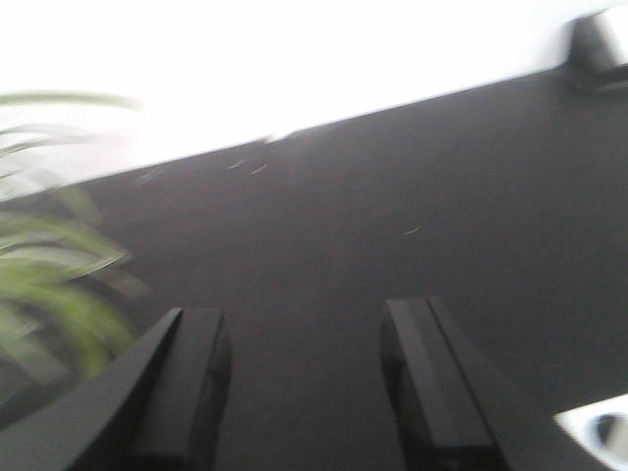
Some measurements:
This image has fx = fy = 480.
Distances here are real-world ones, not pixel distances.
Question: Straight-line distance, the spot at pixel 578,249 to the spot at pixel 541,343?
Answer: 4.6 inches

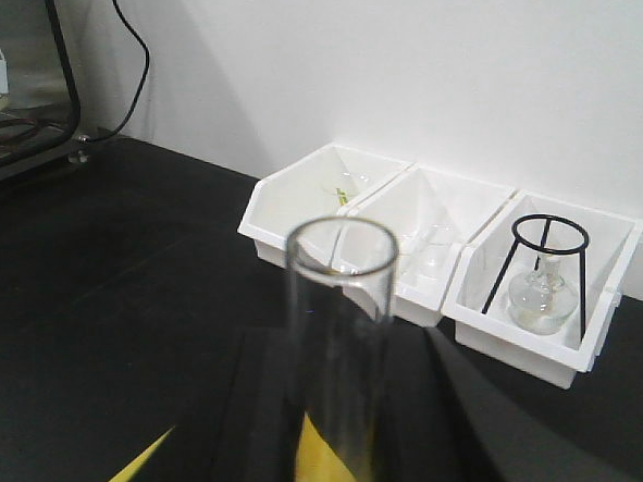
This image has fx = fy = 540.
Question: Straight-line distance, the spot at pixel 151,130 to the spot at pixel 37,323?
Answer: 23.5 inches

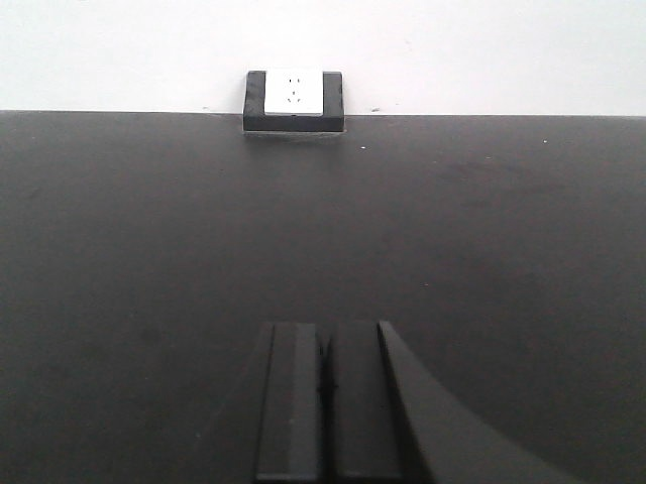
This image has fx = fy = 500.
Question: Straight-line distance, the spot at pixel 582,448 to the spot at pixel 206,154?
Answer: 20.5 inches

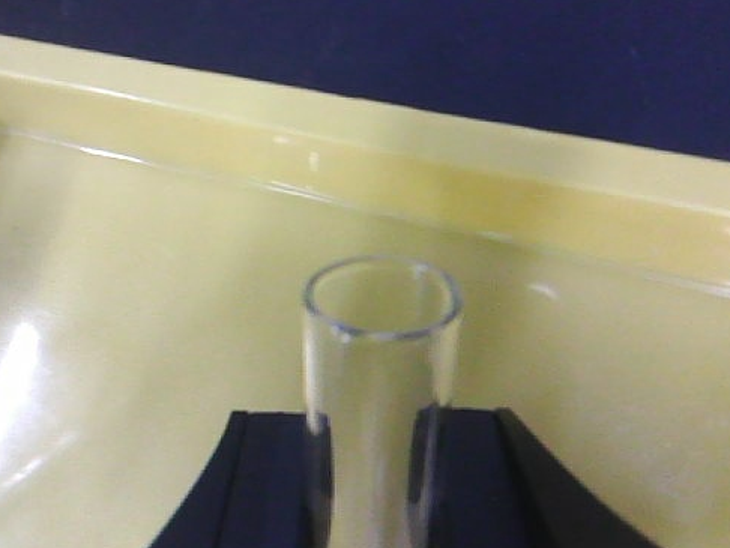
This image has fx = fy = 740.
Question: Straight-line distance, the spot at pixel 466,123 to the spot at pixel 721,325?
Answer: 3.4 inches

